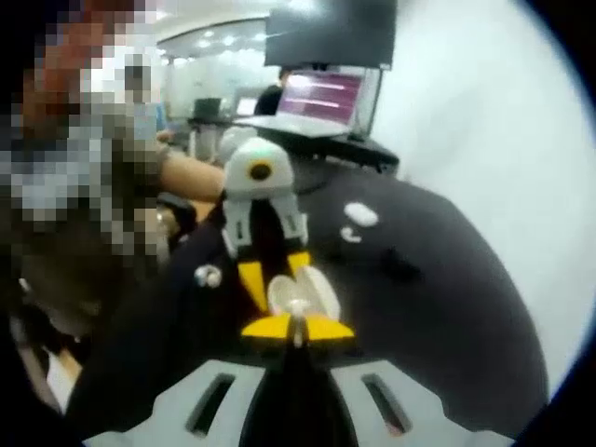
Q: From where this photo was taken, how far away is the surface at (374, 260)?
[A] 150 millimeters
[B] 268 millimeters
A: B
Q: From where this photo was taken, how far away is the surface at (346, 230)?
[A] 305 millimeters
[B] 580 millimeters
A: A
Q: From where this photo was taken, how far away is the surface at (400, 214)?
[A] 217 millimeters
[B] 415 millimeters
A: B
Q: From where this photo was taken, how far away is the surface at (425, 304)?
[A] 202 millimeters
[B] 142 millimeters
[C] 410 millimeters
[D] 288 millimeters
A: A
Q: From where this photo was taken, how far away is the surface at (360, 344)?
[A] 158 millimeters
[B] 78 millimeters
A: A
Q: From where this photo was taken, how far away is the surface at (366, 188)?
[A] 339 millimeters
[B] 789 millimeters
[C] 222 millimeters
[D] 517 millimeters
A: D
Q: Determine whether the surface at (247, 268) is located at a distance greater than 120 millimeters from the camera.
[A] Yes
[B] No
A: A
